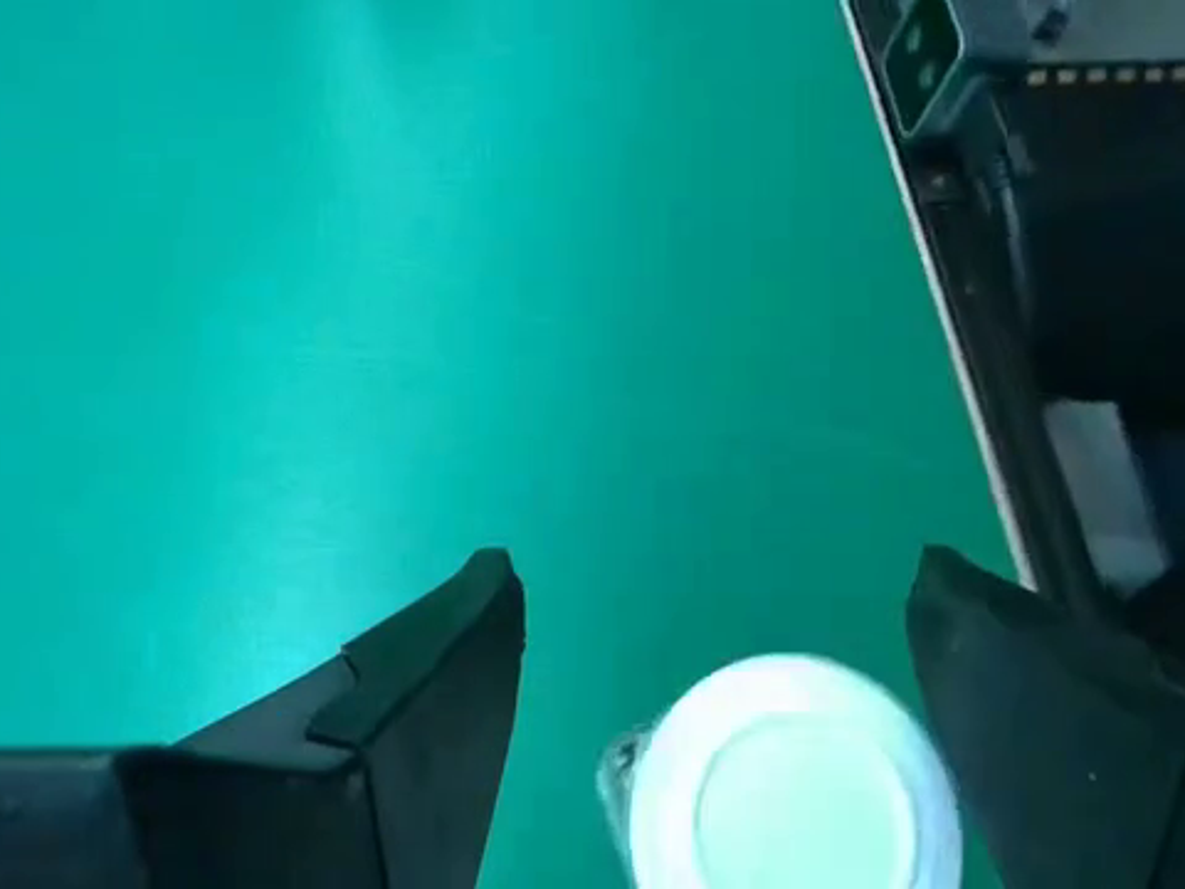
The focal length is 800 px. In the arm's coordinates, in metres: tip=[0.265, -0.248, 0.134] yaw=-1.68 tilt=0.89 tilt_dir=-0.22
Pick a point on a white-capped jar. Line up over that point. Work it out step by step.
White-capped jar: pixel (796, 776)
Spot straight below the gripper: (617, 754)
Error right in the picture: about 0.011 m
Error up in the picture: about -0.023 m
Picture right, in the arm's axes = (cos(yaw), sin(yaw)) = (cos(-1.68), sin(-1.68)) = (-0.109, -0.994)
Picture up, in the arm's axes = (-sin(yaw), cos(yaw)) = (0.994, -0.109)
Move = error right * picture right + error up * picture up = 0.011 * (-0.109, -0.994) + (-0.023) * (0.994, -0.109) = (-0.024, -0.008) m
Target = tip + move = (0.265, -0.248) + (-0.024, -0.008) = (0.241, -0.256) m
Distance to move = sqrt((-0.024)^2 + (-0.008)^2) = 0.025 m
Lined up before the move (within 0.02 m)? 0.025 >= 0.02, so no
